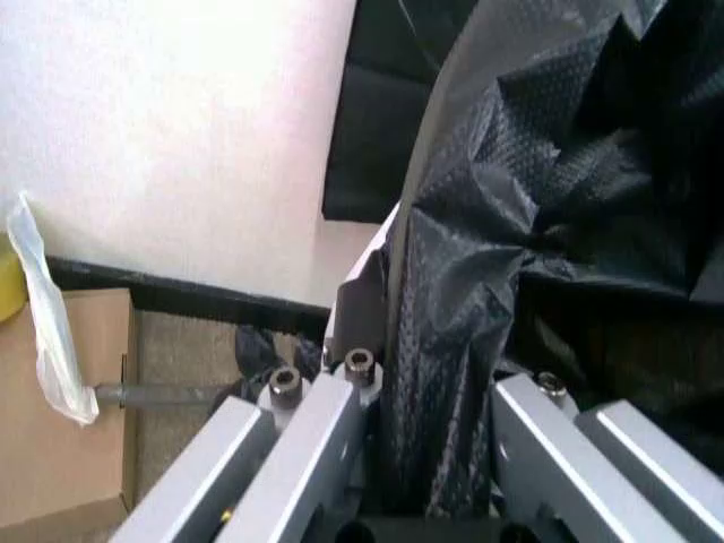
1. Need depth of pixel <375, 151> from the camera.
0.334 m
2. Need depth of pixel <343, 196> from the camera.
0.358 m
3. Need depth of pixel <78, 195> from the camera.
0.380 m
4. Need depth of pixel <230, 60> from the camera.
0.312 m
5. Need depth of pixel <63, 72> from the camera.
0.308 m
